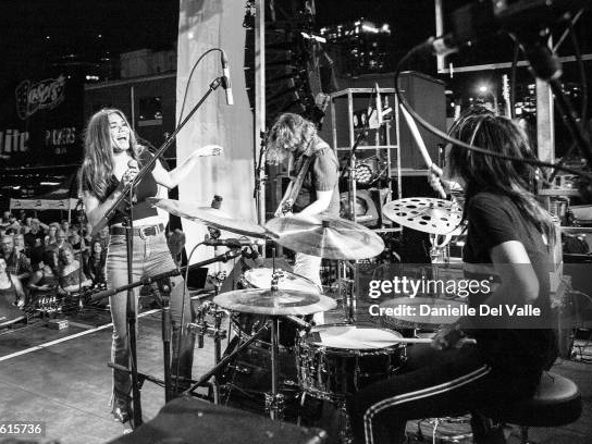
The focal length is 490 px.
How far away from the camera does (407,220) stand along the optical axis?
13.8 ft

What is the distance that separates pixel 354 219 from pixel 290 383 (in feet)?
12.5

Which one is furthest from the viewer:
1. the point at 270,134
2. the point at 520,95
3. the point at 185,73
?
the point at 520,95

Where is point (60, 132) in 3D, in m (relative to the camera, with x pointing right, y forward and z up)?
(-12.12, 25.27, 4.62)

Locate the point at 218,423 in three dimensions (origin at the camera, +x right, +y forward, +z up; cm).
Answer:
(-25, 155, -64)

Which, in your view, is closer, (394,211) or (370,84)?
(394,211)

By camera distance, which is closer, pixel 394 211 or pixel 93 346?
pixel 394 211

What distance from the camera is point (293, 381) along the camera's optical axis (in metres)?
3.42

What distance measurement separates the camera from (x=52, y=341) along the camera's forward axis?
5.43 m

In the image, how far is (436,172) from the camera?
4527 millimetres

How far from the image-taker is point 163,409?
1653mm

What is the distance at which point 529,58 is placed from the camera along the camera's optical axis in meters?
1.03

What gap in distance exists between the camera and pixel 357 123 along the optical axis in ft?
38.8

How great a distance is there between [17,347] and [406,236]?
529 centimetres

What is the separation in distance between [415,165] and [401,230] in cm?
628

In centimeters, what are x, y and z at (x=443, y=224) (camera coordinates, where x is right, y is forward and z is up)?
(133, 444, -2)

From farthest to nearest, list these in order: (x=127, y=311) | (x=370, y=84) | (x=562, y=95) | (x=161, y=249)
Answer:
1. (x=370, y=84)
2. (x=161, y=249)
3. (x=127, y=311)
4. (x=562, y=95)

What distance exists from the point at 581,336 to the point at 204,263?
14.5ft

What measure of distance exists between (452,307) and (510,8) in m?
2.62

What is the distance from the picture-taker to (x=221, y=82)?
2.75 metres

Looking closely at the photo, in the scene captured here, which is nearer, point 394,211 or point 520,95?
point 394,211

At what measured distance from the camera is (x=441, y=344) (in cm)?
192

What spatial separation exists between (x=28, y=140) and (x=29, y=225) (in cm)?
1662
